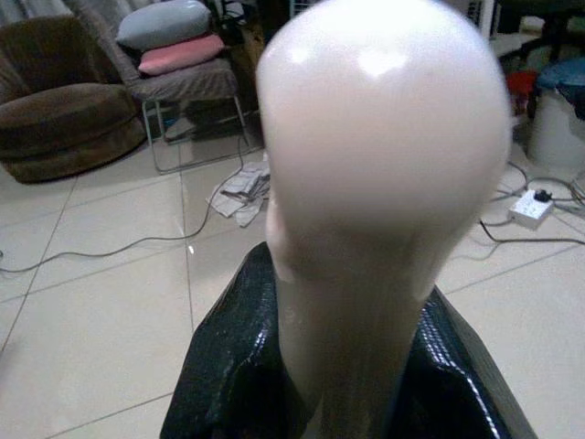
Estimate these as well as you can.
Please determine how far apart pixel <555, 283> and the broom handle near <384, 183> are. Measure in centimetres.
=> 98.5
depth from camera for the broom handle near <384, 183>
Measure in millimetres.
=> 55
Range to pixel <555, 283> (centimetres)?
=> 84.0
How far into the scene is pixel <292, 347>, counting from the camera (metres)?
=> 0.057
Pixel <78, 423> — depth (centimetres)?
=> 77.2
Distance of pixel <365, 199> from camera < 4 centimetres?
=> No.
